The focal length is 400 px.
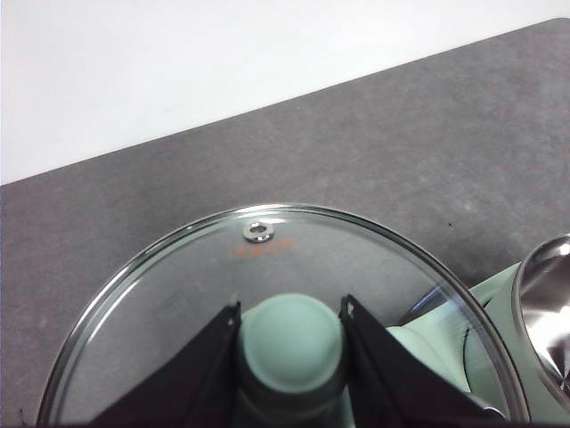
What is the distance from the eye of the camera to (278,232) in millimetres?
172

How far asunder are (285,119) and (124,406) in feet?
1.760

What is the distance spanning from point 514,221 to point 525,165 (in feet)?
0.342

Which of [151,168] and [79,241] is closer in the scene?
[79,241]

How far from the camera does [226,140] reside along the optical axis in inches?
21.57

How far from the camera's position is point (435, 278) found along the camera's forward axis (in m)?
0.162

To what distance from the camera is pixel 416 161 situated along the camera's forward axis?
1.748ft

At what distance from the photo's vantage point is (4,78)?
401mm

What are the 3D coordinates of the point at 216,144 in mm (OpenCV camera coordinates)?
(-100, -93, 542)

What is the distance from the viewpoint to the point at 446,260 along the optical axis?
443 mm

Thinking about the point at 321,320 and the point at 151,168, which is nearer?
the point at 321,320

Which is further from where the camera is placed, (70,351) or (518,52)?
(518,52)

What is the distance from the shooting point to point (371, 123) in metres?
0.577

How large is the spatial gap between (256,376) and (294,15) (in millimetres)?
509

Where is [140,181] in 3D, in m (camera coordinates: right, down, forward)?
(-0.184, -0.040, 0.494)

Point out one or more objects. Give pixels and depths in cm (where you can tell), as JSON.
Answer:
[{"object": "mint-green knob", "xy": [291, 339], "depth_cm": 10.3}, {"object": "clear glass disc", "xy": [268, 268]}]

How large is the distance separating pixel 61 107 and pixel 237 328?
445 mm

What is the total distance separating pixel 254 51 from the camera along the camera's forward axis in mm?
522
